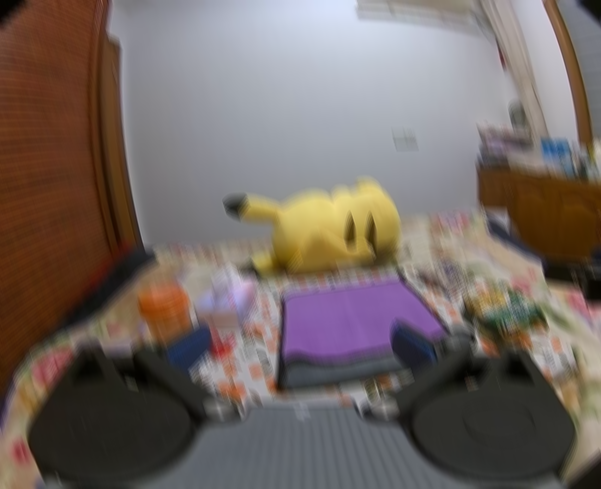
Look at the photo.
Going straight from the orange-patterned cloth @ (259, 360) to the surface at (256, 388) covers 0.064 m.
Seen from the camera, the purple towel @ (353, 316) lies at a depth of 0.527 m.
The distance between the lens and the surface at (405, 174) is 1.775 m.
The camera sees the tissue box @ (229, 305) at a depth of 0.505 m.
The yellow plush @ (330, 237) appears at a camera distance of 0.706 m.
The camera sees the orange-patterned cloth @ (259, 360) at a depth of 0.425 m.
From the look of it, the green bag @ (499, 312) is 0.388 m from the camera.
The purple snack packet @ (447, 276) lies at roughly 0.580 m from the camera.
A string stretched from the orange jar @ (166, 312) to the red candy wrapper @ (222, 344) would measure 0.143 m.
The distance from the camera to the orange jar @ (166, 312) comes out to 0.352 m.
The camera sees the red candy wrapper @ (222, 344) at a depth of 0.463 m.
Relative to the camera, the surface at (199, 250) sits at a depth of 1.075 m.
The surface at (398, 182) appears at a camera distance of 1.795 m.
